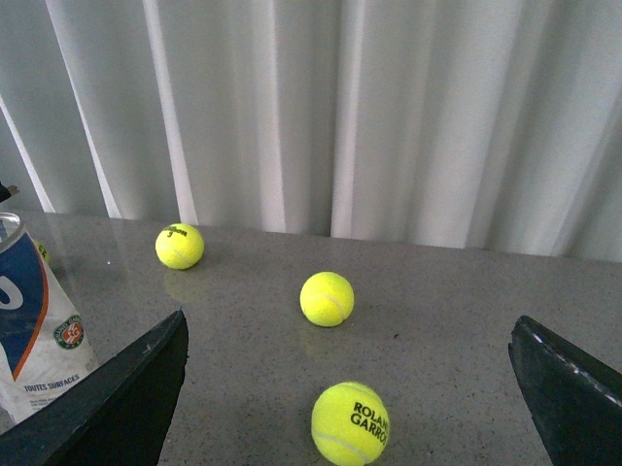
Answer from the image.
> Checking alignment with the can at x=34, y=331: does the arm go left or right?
Left
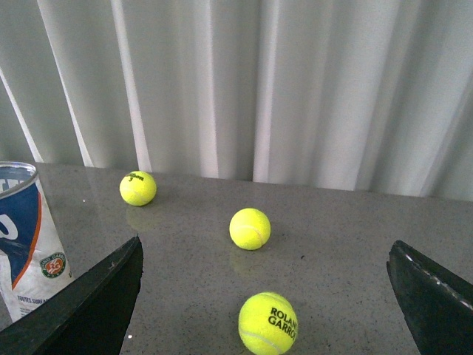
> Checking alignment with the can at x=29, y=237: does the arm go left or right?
Left
